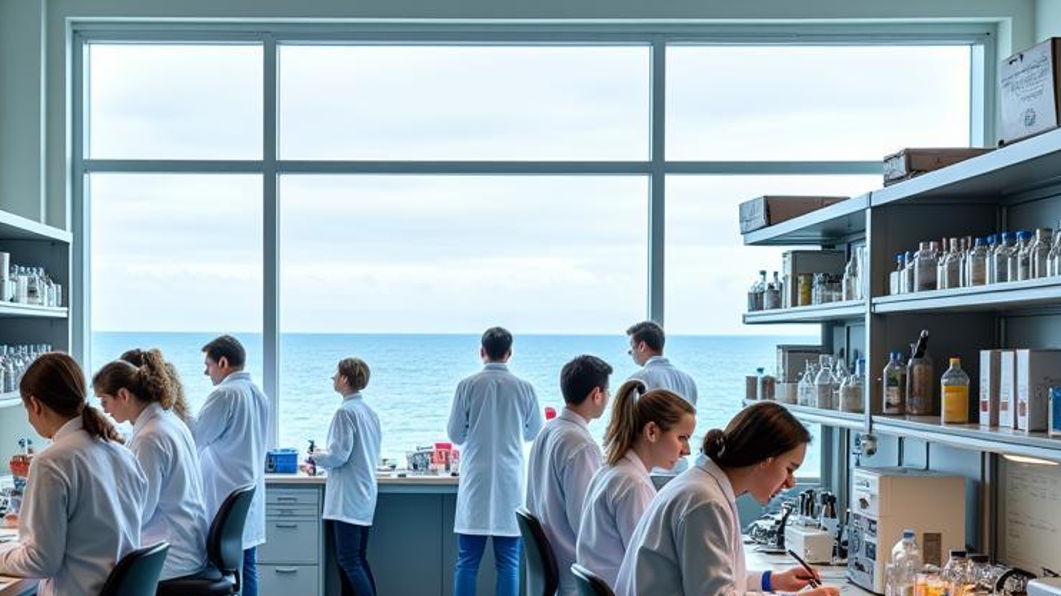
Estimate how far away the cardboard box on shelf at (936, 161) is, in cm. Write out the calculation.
Edge pixels: (882, 180), (985, 148)
True size ≈ 30.4 cm
Size in the image = √((985 - 882)² + (180 - 148)²) = 108 px
Focal length ≈ 1580 px
Distance from the camera = focal length × true size / size in the image = 1580 × 30.4 / 108 = 444.7 cm
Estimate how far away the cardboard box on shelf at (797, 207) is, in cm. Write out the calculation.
Edge pixels: (741, 234), (845, 198)
True size ≈ 40.3 cm
Size in the image = √((845 - 741)² + (234 - 198)²) = 110 px
Distance from the camera = focal length × true size / size in the image = 1580 × 40.3 / 110 = 578.9 cm
